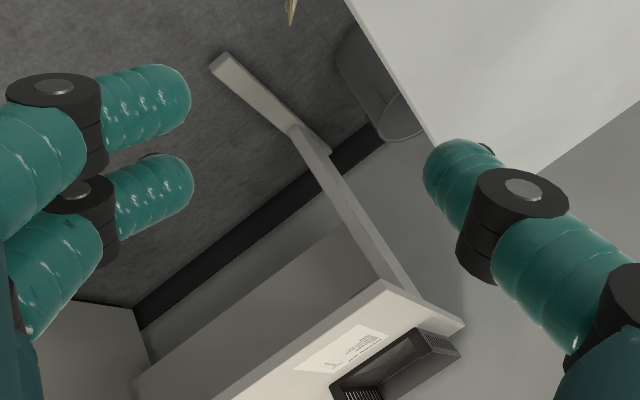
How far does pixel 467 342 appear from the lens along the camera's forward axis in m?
1.460

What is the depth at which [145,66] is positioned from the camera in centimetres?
11.2

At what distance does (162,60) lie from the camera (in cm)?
120.1

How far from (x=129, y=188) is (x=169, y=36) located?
44.97 inches

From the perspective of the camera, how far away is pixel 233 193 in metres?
1.737

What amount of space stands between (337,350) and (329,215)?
79.6cm

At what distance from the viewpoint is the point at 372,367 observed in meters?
1.266

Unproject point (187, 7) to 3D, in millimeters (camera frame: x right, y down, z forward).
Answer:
(-285, -413, 1127)

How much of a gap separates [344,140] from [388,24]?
1469mm

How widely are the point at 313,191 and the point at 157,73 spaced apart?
169.0 cm

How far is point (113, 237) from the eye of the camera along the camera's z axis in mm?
115

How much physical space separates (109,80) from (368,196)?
64.12 inches

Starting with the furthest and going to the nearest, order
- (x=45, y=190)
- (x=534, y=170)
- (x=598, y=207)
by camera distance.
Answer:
(x=598, y=207)
(x=534, y=170)
(x=45, y=190)

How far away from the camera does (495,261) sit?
3.97 inches

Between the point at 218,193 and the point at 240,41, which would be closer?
the point at 240,41

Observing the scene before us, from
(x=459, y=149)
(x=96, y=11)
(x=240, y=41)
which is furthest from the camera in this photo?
(x=240, y=41)

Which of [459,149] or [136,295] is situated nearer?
[459,149]

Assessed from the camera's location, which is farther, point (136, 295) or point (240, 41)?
point (136, 295)

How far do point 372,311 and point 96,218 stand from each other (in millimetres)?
837

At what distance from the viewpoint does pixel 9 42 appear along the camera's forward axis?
100.3 centimetres

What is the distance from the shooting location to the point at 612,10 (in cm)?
46.8

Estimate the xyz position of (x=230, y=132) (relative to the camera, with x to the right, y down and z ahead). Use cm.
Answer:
(-25.6, -19.3, 149.9)

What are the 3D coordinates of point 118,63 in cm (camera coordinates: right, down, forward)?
(-44.2, -30.0, 115.2)
